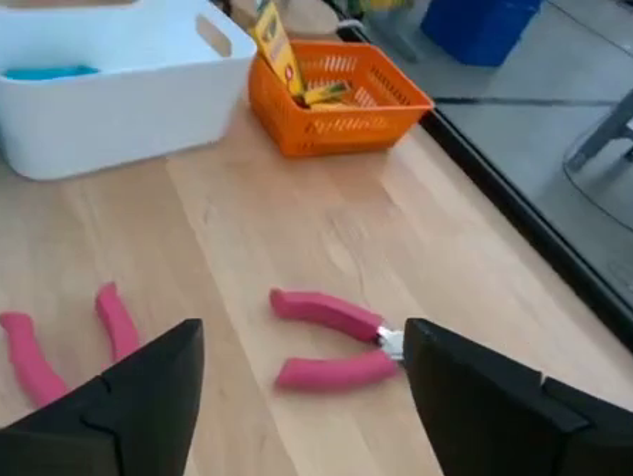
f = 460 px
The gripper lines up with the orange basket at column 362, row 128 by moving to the right.
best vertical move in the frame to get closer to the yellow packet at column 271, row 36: up
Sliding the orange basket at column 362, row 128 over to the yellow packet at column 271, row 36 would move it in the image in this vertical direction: up.
